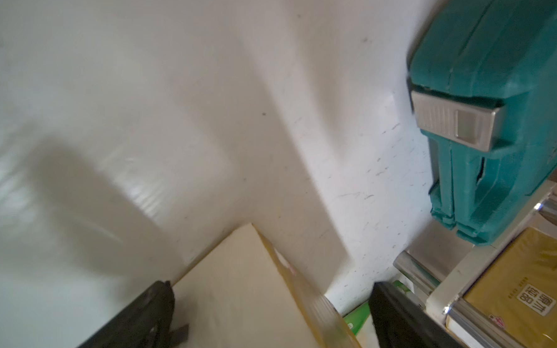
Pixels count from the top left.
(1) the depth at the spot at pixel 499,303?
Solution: around 0.256 m
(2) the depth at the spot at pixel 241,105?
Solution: around 0.086 m
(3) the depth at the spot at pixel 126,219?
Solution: around 0.082 m
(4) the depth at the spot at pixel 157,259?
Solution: around 0.097 m
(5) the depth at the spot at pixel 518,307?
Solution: around 0.248 m
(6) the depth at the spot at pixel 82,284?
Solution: around 0.084 m
